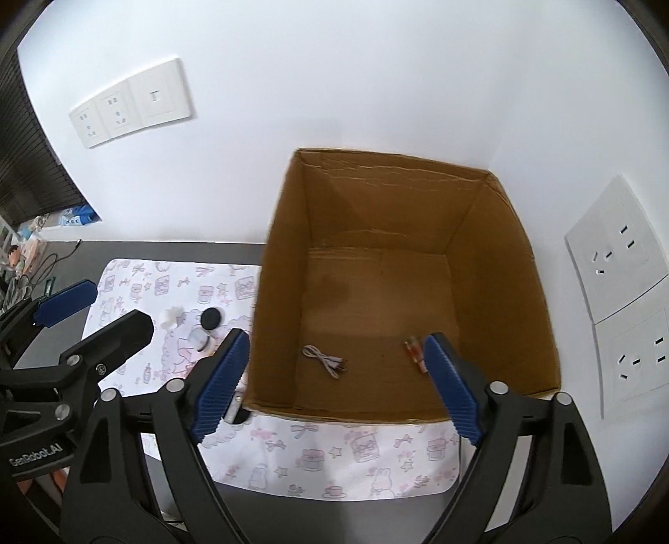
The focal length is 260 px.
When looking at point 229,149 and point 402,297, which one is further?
point 402,297

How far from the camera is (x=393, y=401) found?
302 millimetres

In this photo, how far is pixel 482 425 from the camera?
5.4cm

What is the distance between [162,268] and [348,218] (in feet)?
1.346

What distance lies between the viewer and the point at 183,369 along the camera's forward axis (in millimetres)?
355

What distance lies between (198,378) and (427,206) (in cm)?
35.8

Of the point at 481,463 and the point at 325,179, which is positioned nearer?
the point at 481,463

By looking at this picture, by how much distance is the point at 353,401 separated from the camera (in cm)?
31.2

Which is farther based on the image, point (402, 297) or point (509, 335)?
point (402, 297)

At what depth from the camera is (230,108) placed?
0.251 m

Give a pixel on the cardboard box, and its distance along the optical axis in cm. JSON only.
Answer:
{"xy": [519, 234], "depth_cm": 24.0}

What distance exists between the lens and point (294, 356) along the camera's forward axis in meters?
0.330

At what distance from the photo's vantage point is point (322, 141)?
0.954ft

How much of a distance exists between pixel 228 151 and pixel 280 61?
5.77 inches

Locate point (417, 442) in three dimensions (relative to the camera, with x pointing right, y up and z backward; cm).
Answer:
(11.9, -23.4, -27.6)

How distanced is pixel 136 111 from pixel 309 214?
12.47 inches

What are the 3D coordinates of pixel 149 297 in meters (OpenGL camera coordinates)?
(-0.376, -0.057, -0.438)

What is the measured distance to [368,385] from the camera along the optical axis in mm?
322
